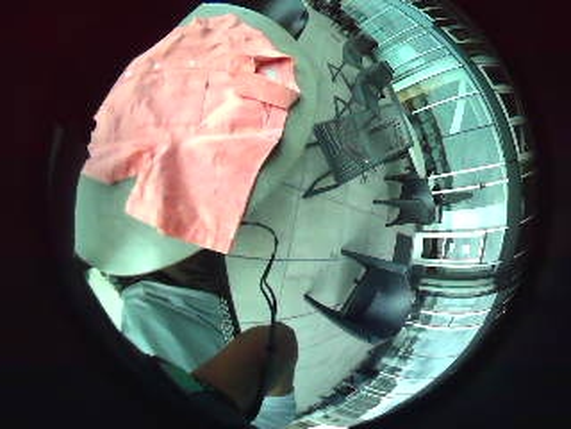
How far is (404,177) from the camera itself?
170.9 centimetres

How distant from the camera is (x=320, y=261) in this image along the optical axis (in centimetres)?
128.3

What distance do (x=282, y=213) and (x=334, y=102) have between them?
1.516 m

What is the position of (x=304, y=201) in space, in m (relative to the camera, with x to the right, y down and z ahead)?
(0.141, 0.047, 1.206)

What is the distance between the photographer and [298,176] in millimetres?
1189

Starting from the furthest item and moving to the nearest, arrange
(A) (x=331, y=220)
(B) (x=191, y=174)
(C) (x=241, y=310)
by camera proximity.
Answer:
(A) (x=331, y=220), (C) (x=241, y=310), (B) (x=191, y=174)

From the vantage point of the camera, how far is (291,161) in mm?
245

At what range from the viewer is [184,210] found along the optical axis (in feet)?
0.464

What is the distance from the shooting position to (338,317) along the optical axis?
2.730 ft

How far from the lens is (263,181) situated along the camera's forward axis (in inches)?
8.52

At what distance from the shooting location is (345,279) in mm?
1484

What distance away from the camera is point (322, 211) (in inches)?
51.25

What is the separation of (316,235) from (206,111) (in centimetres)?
127.4

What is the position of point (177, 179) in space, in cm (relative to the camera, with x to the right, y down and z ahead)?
(-13.3, -1.9, 13.7)

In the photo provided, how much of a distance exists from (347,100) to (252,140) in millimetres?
2140

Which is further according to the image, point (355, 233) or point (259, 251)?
point (355, 233)

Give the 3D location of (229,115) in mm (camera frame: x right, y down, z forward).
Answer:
(-84, -115, 170)

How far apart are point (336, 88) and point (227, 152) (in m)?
2.124

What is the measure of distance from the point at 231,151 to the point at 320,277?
1499mm

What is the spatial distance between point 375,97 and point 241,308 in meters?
2.657

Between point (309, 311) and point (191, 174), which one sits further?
point (309, 311)

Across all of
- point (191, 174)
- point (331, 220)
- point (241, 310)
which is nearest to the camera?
point (191, 174)
